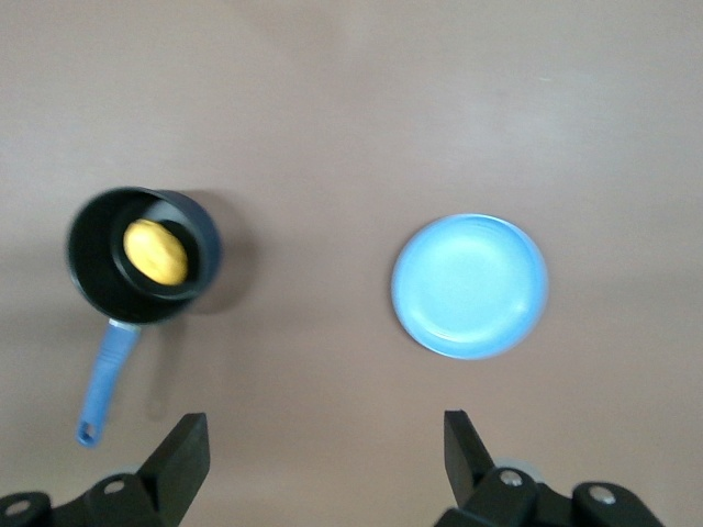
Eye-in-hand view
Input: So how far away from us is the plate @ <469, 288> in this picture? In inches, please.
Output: Depth: 22.8 inches.
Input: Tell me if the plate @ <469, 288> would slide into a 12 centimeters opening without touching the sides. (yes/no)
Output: No
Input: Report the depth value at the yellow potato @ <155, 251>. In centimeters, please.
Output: That's 52.9 centimeters.
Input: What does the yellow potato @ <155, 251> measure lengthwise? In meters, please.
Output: Estimated 0.091 meters.
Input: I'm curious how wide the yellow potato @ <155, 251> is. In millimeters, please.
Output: 61 millimeters wide.
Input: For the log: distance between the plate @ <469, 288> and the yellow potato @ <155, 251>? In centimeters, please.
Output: Around 41.1 centimeters.
